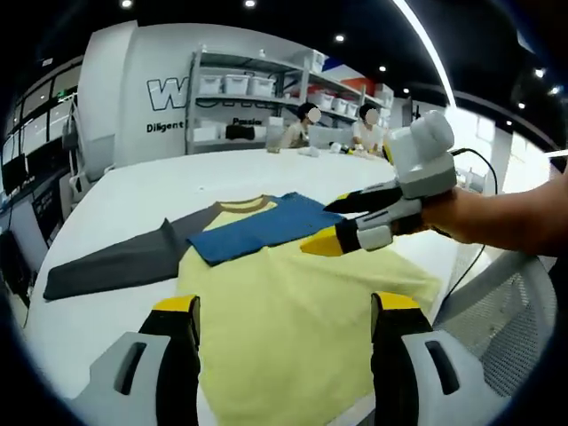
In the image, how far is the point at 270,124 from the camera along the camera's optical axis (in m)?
2.300

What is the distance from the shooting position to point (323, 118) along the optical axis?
3409 millimetres

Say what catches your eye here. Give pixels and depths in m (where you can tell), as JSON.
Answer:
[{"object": "white table", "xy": [169, 182], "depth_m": 0.538}, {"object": "garment", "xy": [293, 311], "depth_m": 0.200}, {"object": "dark grey sheet", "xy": [115, 257]}]

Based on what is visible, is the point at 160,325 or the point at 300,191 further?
the point at 300,191

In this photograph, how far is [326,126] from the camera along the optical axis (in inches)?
139.51

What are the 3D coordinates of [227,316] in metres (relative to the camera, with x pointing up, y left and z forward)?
(-0.116, 0.068, 0.182)

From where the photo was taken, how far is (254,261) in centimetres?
27.1

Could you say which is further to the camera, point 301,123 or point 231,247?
point 301,123

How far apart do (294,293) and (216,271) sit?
0.366ft

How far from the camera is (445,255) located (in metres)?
0.309

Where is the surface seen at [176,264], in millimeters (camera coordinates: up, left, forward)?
(-76, 164, 234)

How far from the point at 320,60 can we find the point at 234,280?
10.828ft

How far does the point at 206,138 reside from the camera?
1837mm

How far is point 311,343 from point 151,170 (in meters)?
0.853

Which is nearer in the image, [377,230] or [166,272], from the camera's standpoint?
[377,230]

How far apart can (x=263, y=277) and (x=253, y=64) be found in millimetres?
2715

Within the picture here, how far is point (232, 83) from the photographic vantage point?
5.564 ft

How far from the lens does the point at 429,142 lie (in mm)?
117
